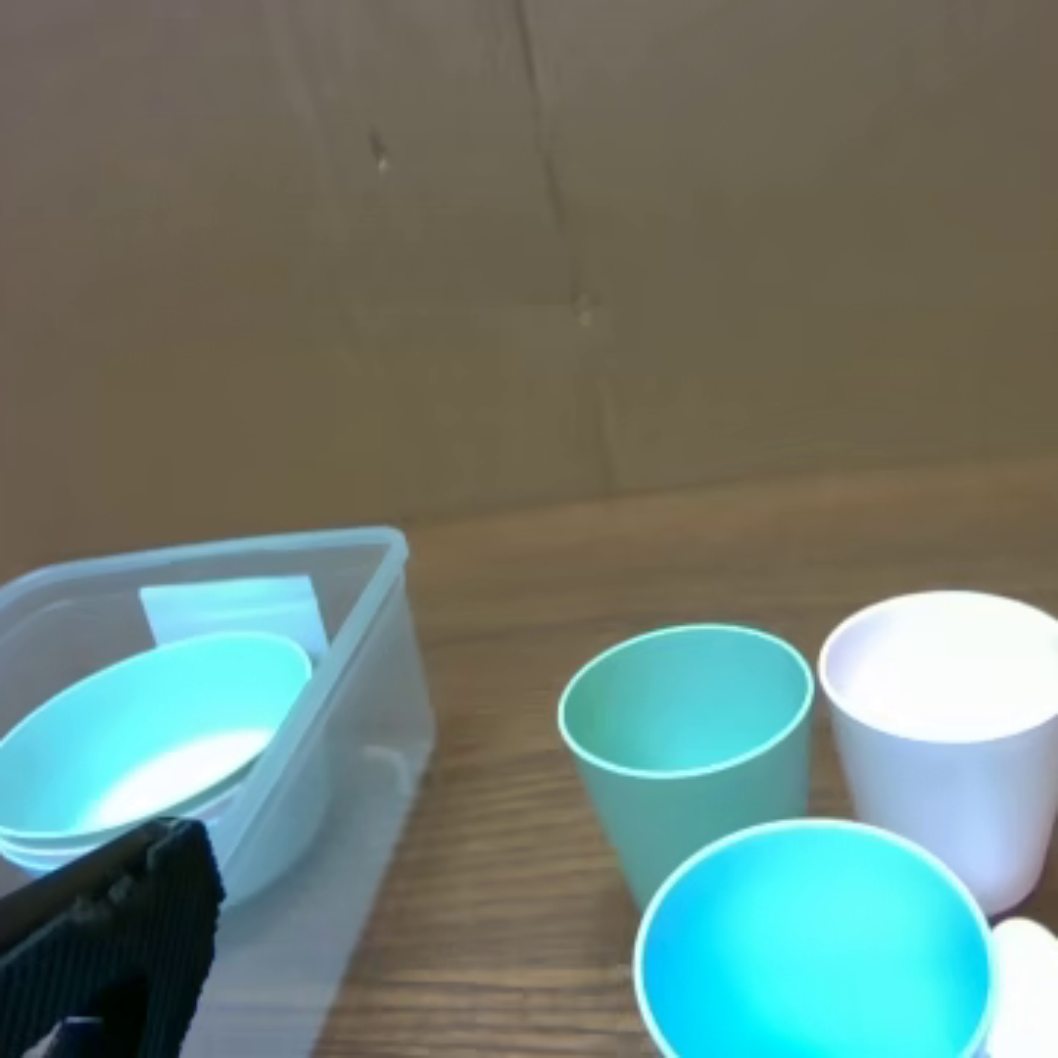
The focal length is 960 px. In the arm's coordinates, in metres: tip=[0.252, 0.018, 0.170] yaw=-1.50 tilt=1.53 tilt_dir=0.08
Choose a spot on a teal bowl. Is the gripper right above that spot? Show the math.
Teal bowl: pixel (812, 956)
Where the gripper would land: below the image
Offset right in the image ≈ 0.019 m
Offset up in the image ≈ 0.098 m
Image right, in the arm's axes = (cos(yaw), sin(yaw)) = (cos(-1.50), sin(-1.50)) = (0.071, -0.997)
Image up, in the arm's axes = (-sin(yaw), cos(yaw)) = (0.997, 0.071)
Move = offset right × image right + offset up × image up = 0.019 × (0.071, -0.997) + 0.098 × (0.997, 0.071) = (0.099, -0.012) m
Goal = tip + move = (0.252, 0.018) + (0.099, -0.012) = (0.351, 0.006) m
Length of the move = √(0.099² + (-0.012)²) = 0.100 m
Lined up (within 0.02 m)? 0.100 ≥ 0.02, so no
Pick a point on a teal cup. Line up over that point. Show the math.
Teal cup: pixel (686, 703)
Where the gripper would land: below the image
Offset right in the image ≈ -0.011 m
Offset up in the image ≈ 0.199 m
Image right, in the arm's axes = (cos(yaw), sin(yaw)) = (cos(-1.50), sin(-1.50)) = (0.071, -0.997)
Image up, in the arm's axes = (-sin(yaw), cos(yaw)) = (0.997, 0.071)
Move = offset right × image right + offset up × image up = -0.011 × (0.071, -0.997) + 0.199 × (0.997, 0.071) = (0.198, 0.025) m
Goal = tip + move = (0.252, 0.018) + (0.198, 0.025) = (0.450, 0.043) m
Length of the move = √(0.198² + 0.025²) = 0.200 m
Lined up before the move (within 0.02 m)? 0.200 ≥ 0.02, so no
